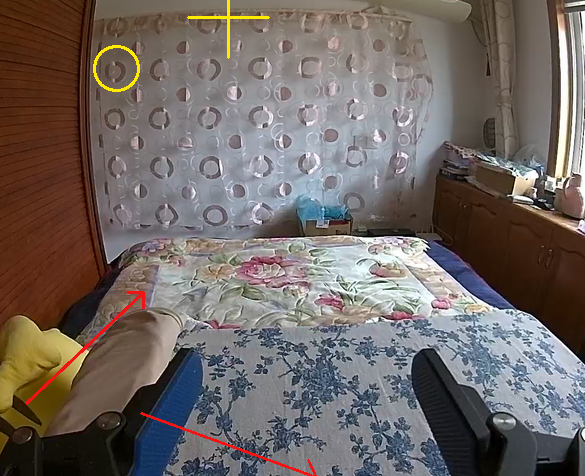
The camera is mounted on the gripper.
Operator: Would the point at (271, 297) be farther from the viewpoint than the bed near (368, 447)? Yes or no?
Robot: yes
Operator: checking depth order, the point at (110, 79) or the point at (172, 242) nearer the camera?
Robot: point at (172, 242)
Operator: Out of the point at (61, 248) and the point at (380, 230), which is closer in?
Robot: point at (61, 248)
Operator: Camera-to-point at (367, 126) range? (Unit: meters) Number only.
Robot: 2.00
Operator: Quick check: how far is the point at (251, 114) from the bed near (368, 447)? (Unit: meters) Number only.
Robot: 1.90
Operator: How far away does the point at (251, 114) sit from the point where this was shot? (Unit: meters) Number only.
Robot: 1.89
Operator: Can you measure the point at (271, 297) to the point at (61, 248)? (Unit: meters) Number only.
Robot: 0.68
